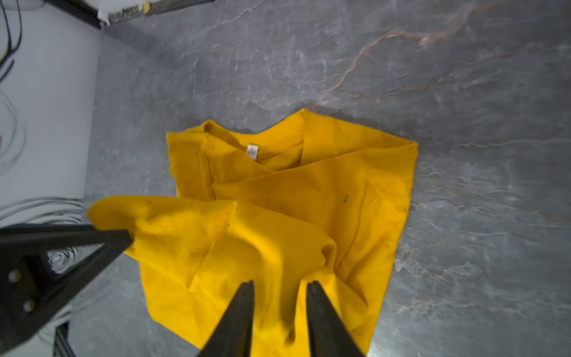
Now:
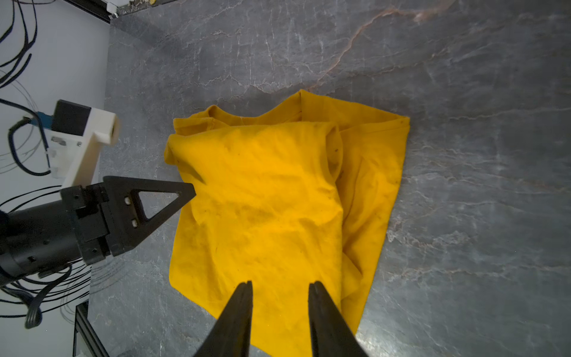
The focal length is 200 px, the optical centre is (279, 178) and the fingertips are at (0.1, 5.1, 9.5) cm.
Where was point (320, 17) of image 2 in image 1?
[322, 36]
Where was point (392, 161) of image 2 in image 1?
[400, 188]
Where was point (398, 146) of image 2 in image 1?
[406, 173]
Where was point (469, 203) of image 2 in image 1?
[481, 234]
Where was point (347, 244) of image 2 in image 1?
[351, 274]
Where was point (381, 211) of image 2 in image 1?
[388, 240]
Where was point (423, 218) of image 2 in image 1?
[432, 247]
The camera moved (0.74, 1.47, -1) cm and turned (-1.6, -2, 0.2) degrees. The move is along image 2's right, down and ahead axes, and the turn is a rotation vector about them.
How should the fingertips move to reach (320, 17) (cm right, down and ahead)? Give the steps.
Match in image 1: (322, 36)
Lens distortion: small
Corrected for the turn = (322, 36) rotated by (1.6, 2, -0.2) degrees = (330, 26)
Shift in x = 330 - 320 = 10 px
Pixels from centre = 330 - 279 = 51 px
Depth = (focal length × move right - pixels from centre × move ahead) / shift = (200 × 0.74 - 51 × (-1)) / 10 = (148 - (-51)) / 10 = 199 / 10 = 19.9 cm
Right of the camera ≈ 4.0 cm
Down from the camera ≈ -14.9 cm
From the fingertips = (right, down, depth) - fingertips = (4.0, -14.9, 19.9) - (0.1, 5.1, 9.5) = (3.9, -20.0, 10.4) cm
Would closing now pinch that exact spot? no
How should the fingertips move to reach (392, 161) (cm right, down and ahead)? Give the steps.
Match in image 1: (400, 188)
Lens distortion: small, but non-square pixels can throw off triangulation
Depth by eye ≈ 15.6 cm
Right of the camera = (x - centre x) × depth / focal length = (392 - 279) × 15.6 / 200 = 8.8 cm
Down from the camera = (y - centre y) × depth / focal length = (161 - 178) × 15.6 / 200 = -1.3 cm
From the fingertips = (right, down, depth) - fingertips = (8.8, -1.3, 15.6) - (0.1, 5.1, 9.5) = (8.7, -6.4, 6.1) cm
Would closing now pinch that exact spot? no
